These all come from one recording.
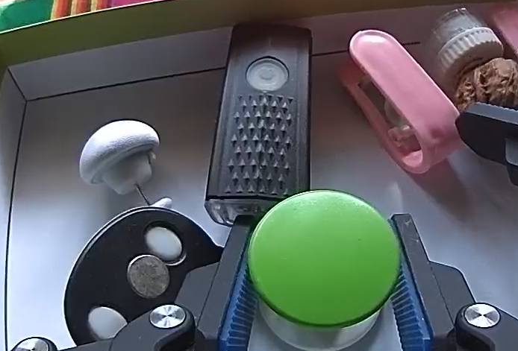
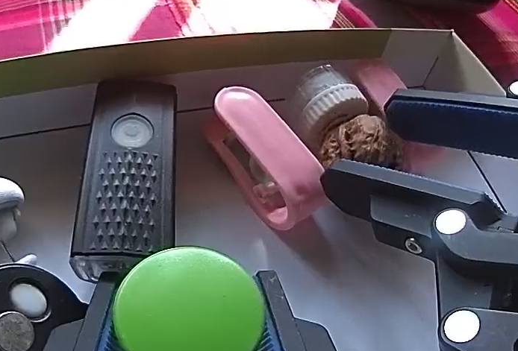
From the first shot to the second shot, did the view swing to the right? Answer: yes
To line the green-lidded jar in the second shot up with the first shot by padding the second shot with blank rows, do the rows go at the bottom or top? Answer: bottom
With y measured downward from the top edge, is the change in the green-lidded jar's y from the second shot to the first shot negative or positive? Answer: negative
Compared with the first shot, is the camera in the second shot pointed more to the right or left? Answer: right
